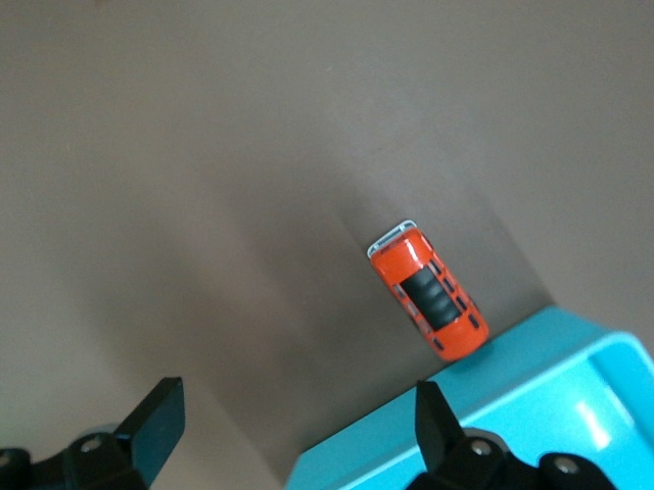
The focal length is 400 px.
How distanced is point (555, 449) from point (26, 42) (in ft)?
2.092

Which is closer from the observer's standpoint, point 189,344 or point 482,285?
point 482,285

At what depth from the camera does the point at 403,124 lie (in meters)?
0.348

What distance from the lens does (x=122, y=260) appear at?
39.6 cm

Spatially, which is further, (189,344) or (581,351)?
(189,344)

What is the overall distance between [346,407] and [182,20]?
397 millimetres

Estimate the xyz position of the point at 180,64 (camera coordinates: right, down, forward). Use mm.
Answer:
(-138, -168, 362)

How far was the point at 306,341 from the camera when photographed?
0.386 meters

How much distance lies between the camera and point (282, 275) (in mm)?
380

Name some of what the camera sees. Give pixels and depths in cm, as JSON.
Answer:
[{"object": "bus", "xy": [428, 302], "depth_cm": 31.4}]

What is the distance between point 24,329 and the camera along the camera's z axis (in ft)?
1.377

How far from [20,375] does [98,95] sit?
0.313m

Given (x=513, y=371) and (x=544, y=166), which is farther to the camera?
(x=544, y=166)

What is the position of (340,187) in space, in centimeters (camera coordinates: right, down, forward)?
(1.0, -5.4, 36.2)

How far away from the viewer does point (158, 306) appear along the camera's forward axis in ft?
1.307

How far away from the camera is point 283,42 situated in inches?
13.76

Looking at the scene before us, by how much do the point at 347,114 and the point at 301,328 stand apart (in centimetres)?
20.4

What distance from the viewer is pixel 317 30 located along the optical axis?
34.5cm
